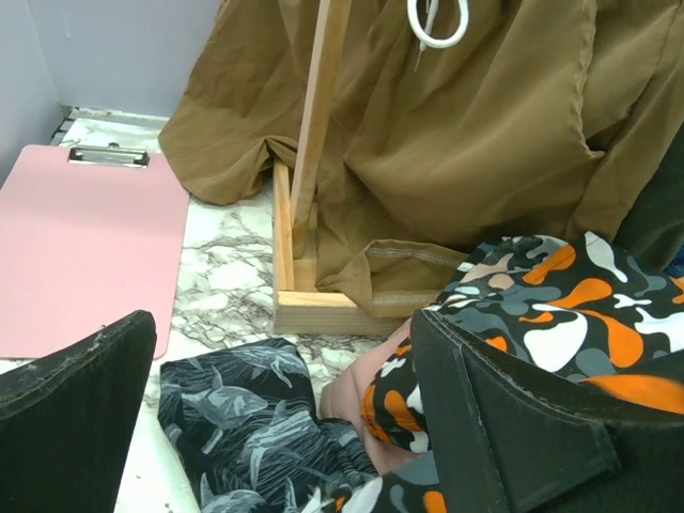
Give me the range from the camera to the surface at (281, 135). Approximately 61.3 cm.
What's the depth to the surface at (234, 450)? Its depth is about 32.2 cm.
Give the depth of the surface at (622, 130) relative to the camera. Estimated at 29.7 cm.
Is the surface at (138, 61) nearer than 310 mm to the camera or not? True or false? False.
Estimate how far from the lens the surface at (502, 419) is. Somewhere near 8.5 cm.
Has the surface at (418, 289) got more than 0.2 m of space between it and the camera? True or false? True.
